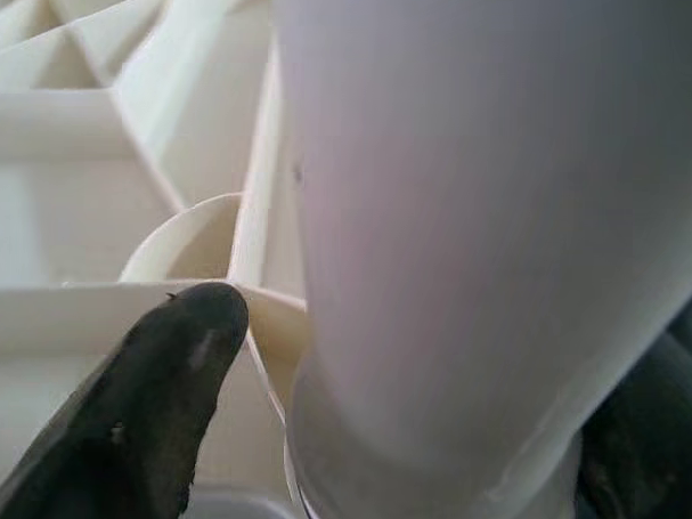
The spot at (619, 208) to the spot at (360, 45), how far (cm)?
around 3.0cm
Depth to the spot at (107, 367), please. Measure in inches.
around 2.6in
